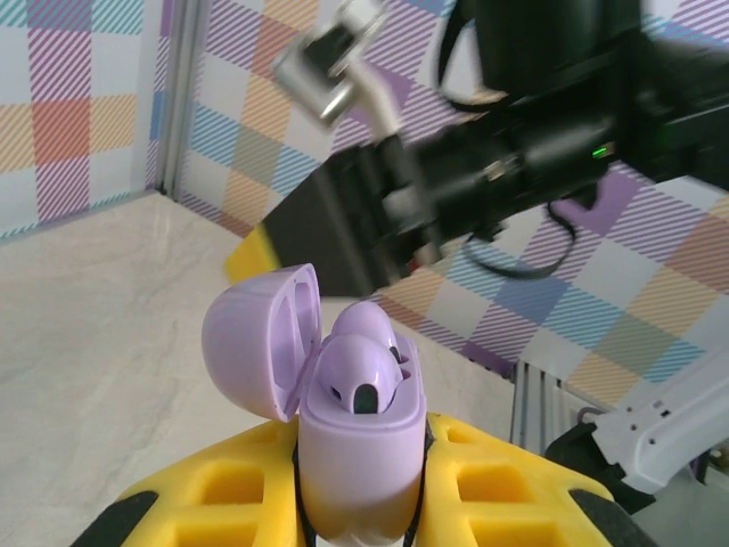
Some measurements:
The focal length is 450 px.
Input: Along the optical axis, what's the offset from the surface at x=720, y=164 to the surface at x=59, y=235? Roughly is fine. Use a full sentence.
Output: The depth of the surface at x=59, y=235 exceeds that of the surface at x=720, y=164 by 42 cm.
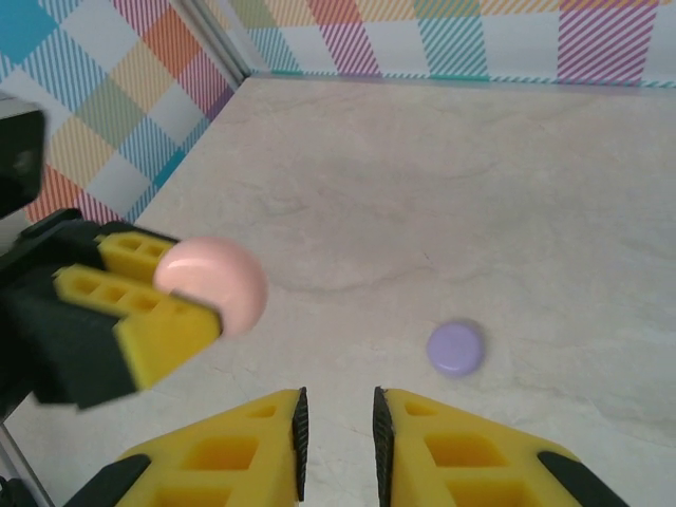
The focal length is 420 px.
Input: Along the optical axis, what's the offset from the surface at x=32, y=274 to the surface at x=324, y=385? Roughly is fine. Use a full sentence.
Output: The depth of the surface at x=324, y=385 exceeds that of the surface at x=32, y=274 by 26 cm.
